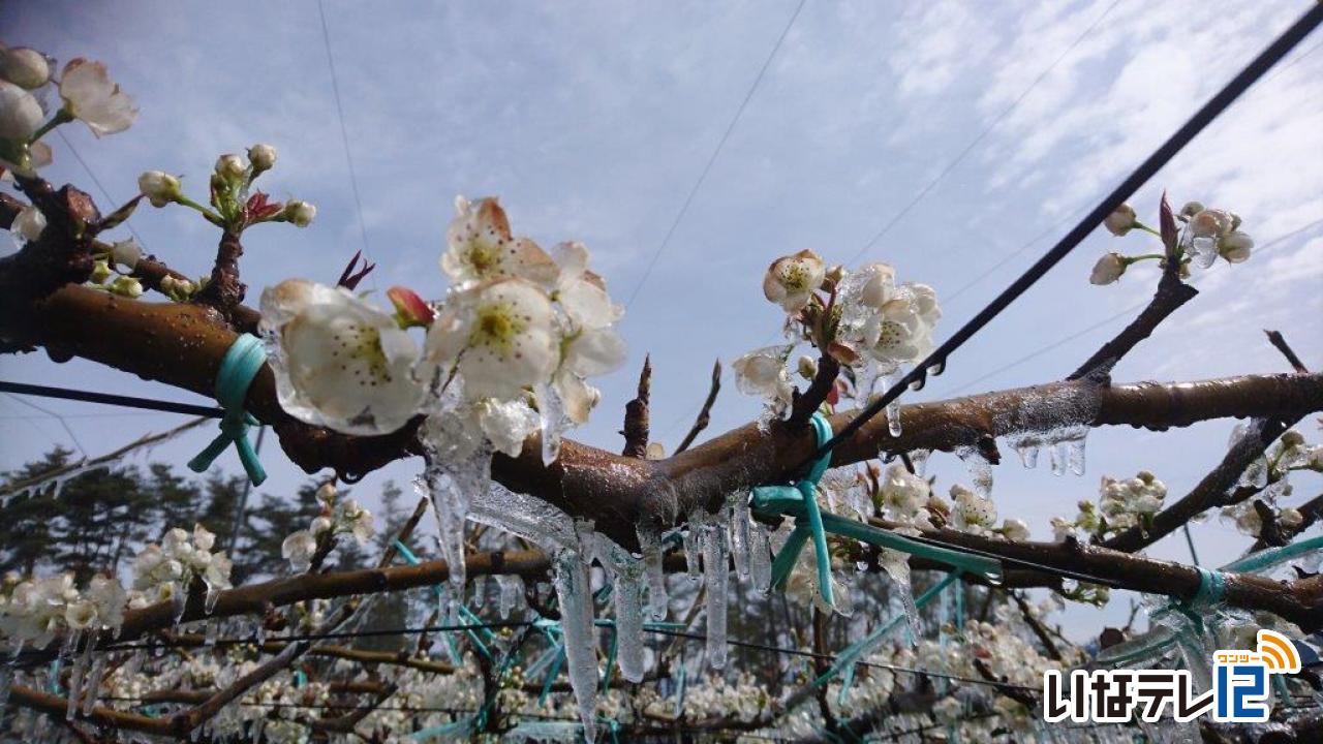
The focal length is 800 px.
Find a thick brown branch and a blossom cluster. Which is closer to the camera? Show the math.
Thick brown branch: at (1204, 489), depth ≈ 39.9 cm
Blossom cluster: at (466, 346), depth ≈ 18.4 cm
Comparison: 18.4 < 39.9
Closer: blossom cluster
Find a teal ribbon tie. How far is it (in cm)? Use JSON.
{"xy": [843, 527], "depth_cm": 28.0}
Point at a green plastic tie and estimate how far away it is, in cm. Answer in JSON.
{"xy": [803, 518], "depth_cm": 27.3}
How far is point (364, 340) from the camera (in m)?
0.182
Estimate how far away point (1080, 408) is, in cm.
30.8
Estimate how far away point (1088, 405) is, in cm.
30.9
